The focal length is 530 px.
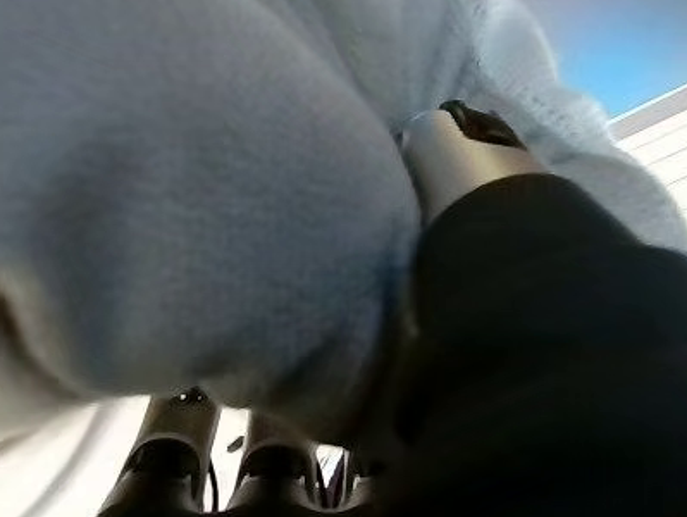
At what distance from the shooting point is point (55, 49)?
0.06m

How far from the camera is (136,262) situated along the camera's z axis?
6.1cm

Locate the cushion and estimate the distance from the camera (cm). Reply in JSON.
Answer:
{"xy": [43, 62], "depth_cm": 5.6}

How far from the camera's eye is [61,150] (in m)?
0.06

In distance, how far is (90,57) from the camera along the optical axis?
57mm

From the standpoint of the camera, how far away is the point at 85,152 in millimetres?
58

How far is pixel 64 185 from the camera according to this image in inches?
2.28
